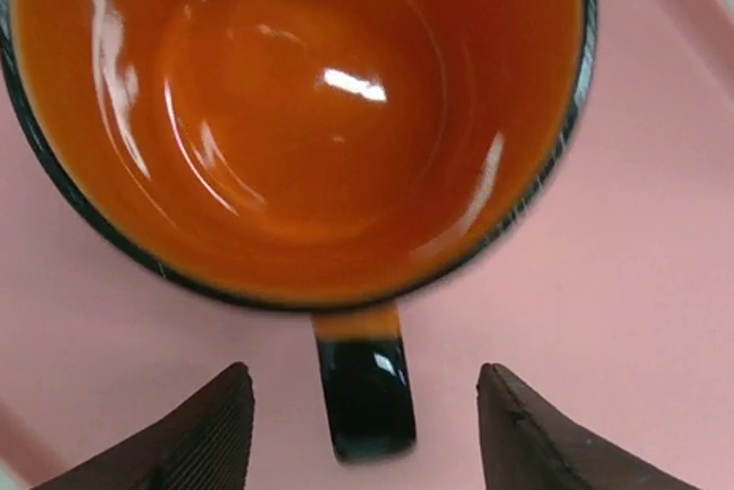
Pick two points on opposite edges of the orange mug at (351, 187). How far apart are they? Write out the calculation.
Physical size: about 7.1 cm
Edges: (57, 187), (539, 187)
Apparent size = 539 - 57 = 482 px
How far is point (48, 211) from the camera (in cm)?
18.2
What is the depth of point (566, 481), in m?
0.085
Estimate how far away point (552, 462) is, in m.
0.092
